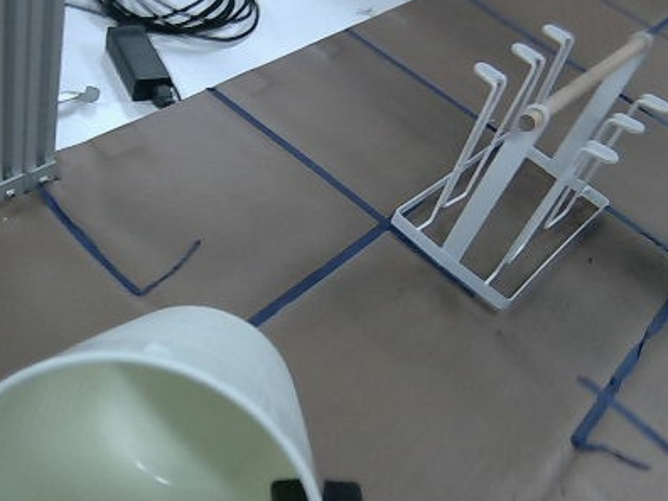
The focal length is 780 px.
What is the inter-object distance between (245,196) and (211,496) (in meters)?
0.510

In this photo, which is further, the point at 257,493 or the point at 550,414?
the point at 550,414

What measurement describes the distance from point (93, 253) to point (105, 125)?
0.265 m

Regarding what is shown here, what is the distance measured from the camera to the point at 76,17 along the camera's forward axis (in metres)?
0.946

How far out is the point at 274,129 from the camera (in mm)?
790

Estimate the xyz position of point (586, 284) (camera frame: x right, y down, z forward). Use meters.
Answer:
(0.240, 0.032, 0.772)

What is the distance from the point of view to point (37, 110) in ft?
1.894

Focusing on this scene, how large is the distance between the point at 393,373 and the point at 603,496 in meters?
0.178

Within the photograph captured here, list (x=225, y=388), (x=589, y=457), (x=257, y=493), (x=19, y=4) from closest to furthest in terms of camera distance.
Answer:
(x=225, y=388) → (x=257, y=493) → (x=19, y=4) → (x=589, y=457)

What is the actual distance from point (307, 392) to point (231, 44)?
57.1 cm

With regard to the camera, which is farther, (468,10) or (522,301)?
(468,10)

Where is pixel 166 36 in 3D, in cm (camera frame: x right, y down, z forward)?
(-21.2, -27.1, 97.4)

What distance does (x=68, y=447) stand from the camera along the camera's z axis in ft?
0.679

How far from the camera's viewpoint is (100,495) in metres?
0.210

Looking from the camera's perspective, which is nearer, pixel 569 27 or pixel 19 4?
pixel 19 4

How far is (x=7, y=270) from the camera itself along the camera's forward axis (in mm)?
574

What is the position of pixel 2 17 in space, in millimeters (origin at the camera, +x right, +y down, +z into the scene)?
(-215, -152, 492)

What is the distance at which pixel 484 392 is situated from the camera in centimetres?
64.1

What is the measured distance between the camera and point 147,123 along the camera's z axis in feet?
2.412

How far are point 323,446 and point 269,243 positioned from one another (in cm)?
19.4

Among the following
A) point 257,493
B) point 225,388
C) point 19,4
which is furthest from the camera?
point 19,4

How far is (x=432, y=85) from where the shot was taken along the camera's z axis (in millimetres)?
933

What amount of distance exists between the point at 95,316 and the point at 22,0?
0.227m
